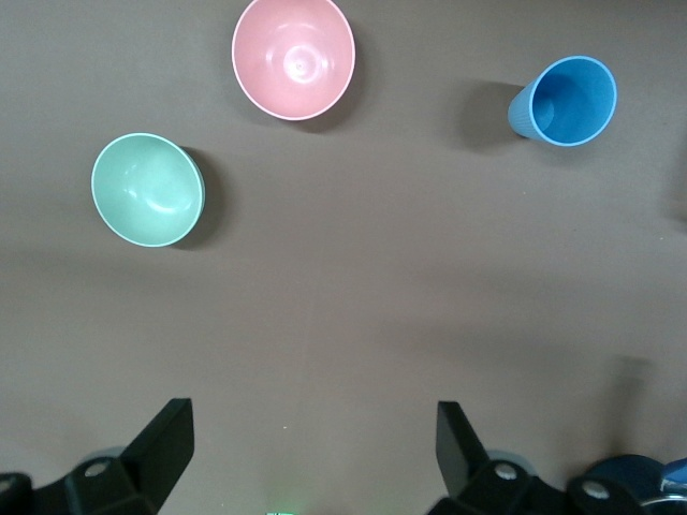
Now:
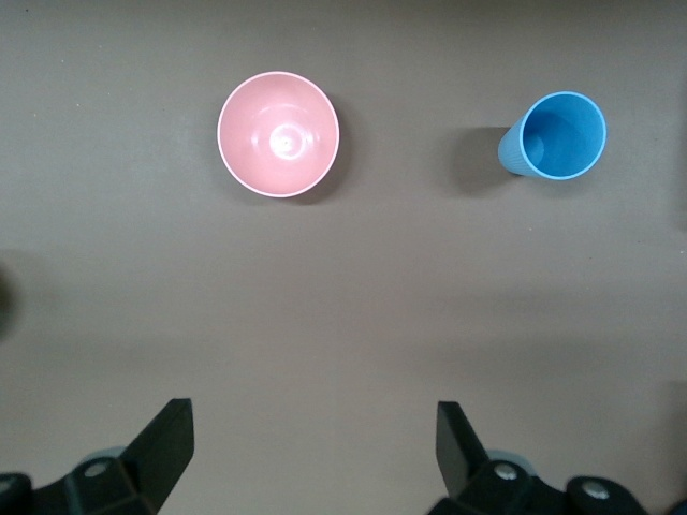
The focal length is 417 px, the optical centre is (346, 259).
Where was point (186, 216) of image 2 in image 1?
[190, 124]
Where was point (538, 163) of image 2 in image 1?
[545, 128]
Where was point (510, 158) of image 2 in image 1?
[518, 119]
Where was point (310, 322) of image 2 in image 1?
[298, 248]
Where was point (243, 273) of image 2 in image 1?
[239, 190]
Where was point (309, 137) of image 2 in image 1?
[324, 63]
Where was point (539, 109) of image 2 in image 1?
[555, 72]
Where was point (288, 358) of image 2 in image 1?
[272, 279]
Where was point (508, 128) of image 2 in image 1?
[522, 87]
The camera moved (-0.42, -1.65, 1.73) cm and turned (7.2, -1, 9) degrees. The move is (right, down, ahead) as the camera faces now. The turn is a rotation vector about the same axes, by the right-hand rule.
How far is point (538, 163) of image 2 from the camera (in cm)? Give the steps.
Match in image 1: (545, 128)
Lens distortion: small
With the camera's turn undone = (545, 128) rotated by (-7.2, 1, -9) degrees = (528, 154)
Shift in x = 528 - 538 = -10 px
Pixels from centre = 528 - 346 = 182 px
Depth = (focal length * move right - pixels from centre * move ahead) / shift = (417 * (-0.42) - 182 * 1.73) / (-10) = (-175.14 - 314.86) / (-10) = -490 / (-10) = 49.0 cm
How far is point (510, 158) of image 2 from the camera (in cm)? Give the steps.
Match in image 1: (518, 119)
Lens distortion: small
With the camera's turn undone = (518, 119) rotated by (-7.2, 1, -9) degrees = (501, 150)
Shift in x = 501 - 510 = -9 px, too small to triangulate
Estimated depth: about 45.2 cm
